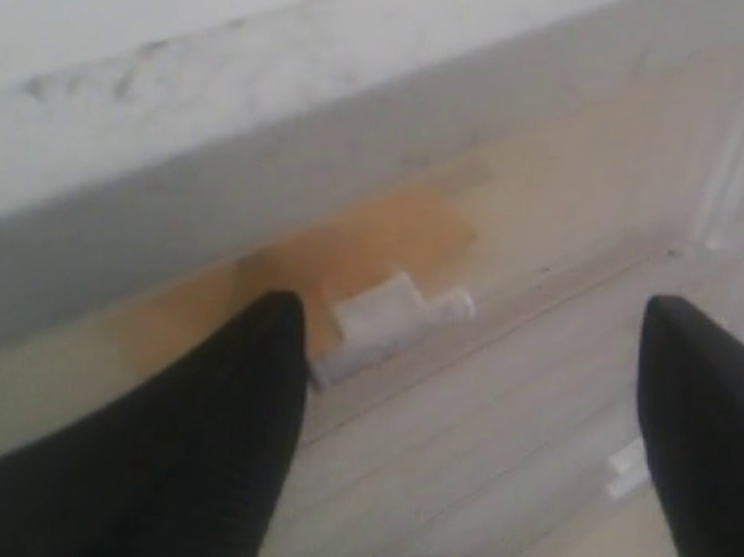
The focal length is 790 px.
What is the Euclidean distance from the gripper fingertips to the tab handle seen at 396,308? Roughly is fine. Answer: Around 1 in.
